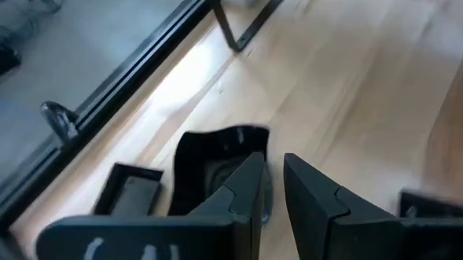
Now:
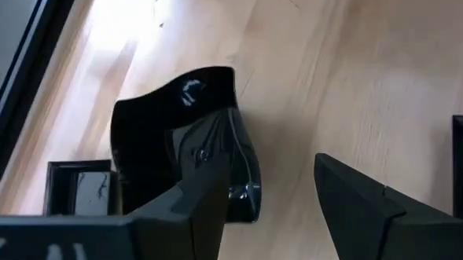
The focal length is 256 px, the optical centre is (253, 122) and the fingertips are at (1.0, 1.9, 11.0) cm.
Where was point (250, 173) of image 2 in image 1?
[266, 206]
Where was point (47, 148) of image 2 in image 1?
[111, 153]
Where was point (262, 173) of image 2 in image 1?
[273, 208]
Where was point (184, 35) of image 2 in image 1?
[234, 102]
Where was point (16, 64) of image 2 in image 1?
[111, 94]
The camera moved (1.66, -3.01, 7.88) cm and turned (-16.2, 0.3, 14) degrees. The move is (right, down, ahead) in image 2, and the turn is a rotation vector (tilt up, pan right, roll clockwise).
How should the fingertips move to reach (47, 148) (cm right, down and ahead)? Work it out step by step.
Same point in image 1: (111, 153)
Lens distortion: small
Without the rotation = (111, 153) rotated by (16.2, -0.3, -14) degrees = (114, 114)
Parallax in x = 114 - 47 = 67 px
Pixels from centre = 114 - 253 = -139 px
Depth = (focal length × move right - pixels from centre × move ahead) / parallax = (256 × 1.66 - (-139) × 7.88) / 67 = (424.96 - (-1095.32)) / 67 = 1520.28 / 67 = 22.7 cm
Right of the camera ≈ -18.6 cm
Down from the camera ≈ 2.4 cm
Offset = (right, down, depth) - fingertips = (-18.6, 2.4, 22.7) - (1.0, 1.9, 11.0) = (-19.6, 0.5, 11.7) cm
Between the fingers? no
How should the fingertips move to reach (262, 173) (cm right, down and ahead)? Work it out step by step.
Same point in image 1: (273, 208)
Lens distortion: small
Without the rotation = (273, 208) rotated by (16.2, -0.3, -14) degrees = (281, 126)
Parallax in y = 126 - 173 = -47 px
Pixels from centre = 126 - 122 = 4 px
Depth = (focal length × move down - pixels from centre × move ahead) / parallax = (256 × (-3.01) - 4 × 7.88) / (-47) = (-770.56 - 31.52) / (-47) = -802.08 / (-47) = 17.1 cm
Right of the camera = (x - centre x) × depth / focal length = (262 - 253) × 17.1 / 256 = 0.6 cm
Down from the camera = (y - centre y) × depth / focal length = (173 - 122) × 17.1 / 256 = 3.4 cm
Offset = (right, down, depth) - fingertips = (0.6, 3.4, 17.1) - (1.0, 1.9, 11.0) = (-0.4, 1.5, 6.1) cm
Between the fingers? no
